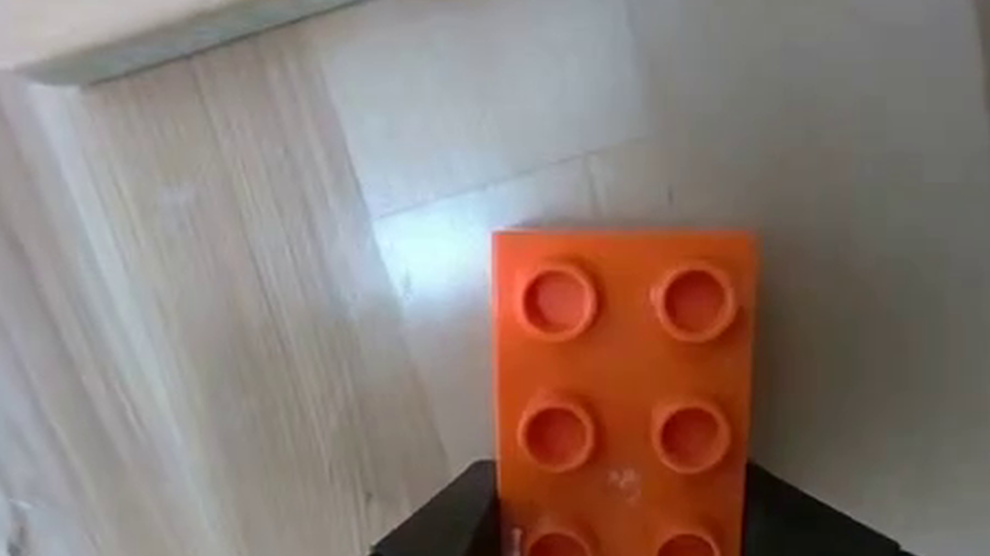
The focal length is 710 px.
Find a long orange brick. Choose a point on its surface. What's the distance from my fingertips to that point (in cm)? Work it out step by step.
Where the fingertips would meet: pixel (608, 498), depth ≈ 11.0 cm
Long orange brick: pixel (624, 466), depth ≈ 8.9 cm
Forward = object depth - fingertip depth = 8.9 - 11.0 = -2.1 cm
Right of the fingertips ≈ 0.0 cm
Down from the fingertips ≈ -0.7 cm
Distance = sqrt(forward^2 + right^2 + down^2) = sqrt((-2.1)^2 + 0.0^2 + (-0.7)^2) = 2.2 cm
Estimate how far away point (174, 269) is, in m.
0.11
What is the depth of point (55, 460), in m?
0.12
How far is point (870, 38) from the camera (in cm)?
9.3
